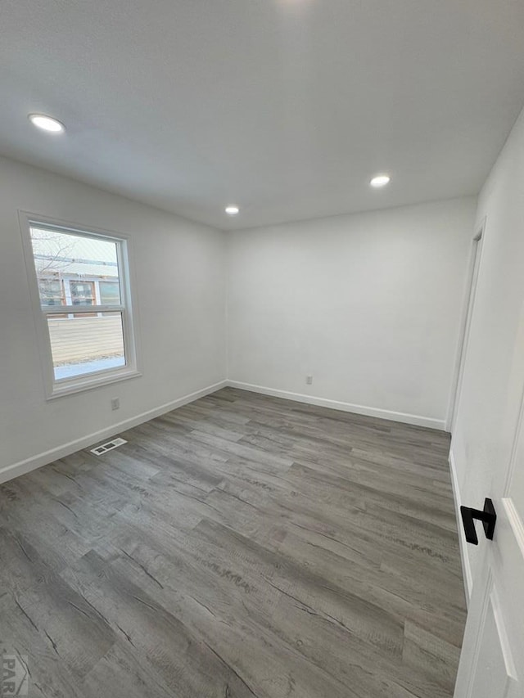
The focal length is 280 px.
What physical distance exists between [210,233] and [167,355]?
1.91 meters

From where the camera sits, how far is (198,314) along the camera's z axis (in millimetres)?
4043

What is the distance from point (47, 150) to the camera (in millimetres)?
1975

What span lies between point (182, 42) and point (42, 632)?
2.65 meters

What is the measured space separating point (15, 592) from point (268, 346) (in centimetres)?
342

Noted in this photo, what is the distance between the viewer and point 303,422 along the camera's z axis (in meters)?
3.43

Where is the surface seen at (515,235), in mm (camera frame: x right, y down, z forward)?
(1251, -562, 1359)

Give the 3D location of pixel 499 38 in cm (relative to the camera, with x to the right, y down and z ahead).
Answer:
(95, -124, 110)

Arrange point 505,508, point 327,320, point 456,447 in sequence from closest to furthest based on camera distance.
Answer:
point 505,508 → point 456,447 → point 327,320

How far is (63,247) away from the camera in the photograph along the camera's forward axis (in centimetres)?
254

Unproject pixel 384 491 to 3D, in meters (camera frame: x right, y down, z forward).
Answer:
(0.99, 1.15, 2.22)

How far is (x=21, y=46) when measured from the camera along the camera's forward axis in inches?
45.7

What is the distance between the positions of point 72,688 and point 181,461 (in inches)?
60.1

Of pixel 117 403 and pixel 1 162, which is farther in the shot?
pixel 117 403

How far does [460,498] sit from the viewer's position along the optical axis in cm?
195

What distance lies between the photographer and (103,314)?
9.62 feet

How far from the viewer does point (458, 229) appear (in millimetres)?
2873

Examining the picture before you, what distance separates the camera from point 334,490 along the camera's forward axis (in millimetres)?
2223

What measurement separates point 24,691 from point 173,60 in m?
2.67

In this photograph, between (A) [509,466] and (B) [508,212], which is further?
(B) [508,212]

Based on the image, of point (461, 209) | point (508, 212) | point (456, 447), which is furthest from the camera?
point (461, 209)

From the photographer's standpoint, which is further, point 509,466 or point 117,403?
point 117,403

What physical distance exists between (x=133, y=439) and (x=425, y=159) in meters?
3.65
